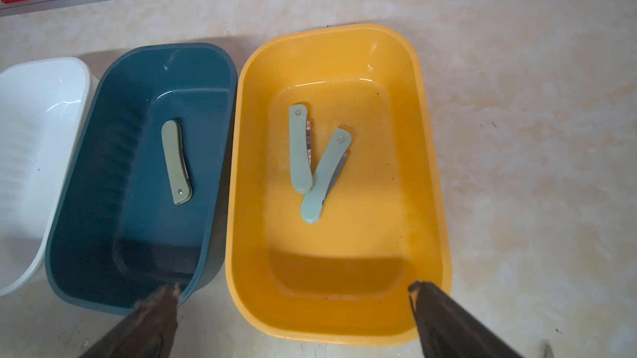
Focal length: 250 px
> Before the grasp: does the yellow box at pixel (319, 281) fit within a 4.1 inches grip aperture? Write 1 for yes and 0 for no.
0
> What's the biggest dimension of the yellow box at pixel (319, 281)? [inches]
Approximately 9.7 inches.
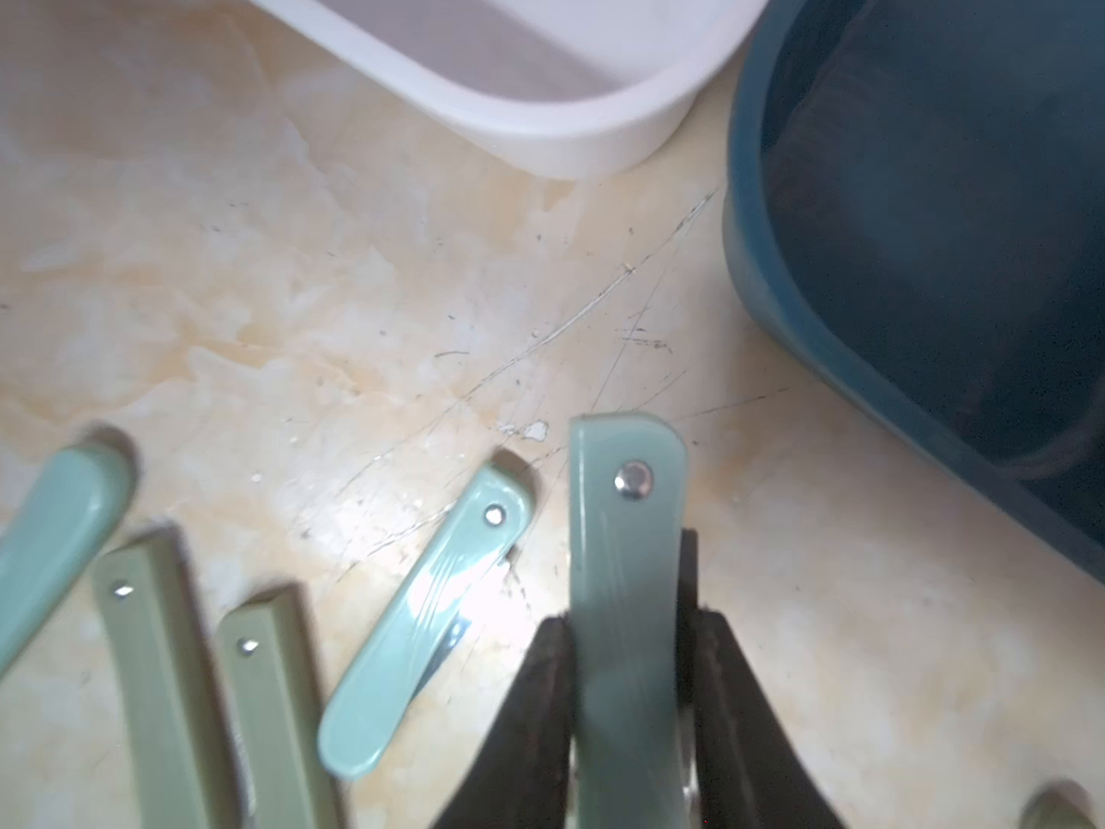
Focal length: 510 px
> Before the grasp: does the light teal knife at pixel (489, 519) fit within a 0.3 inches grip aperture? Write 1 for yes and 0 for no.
0
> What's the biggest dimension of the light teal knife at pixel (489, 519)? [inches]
Approximately 3.9 inches.
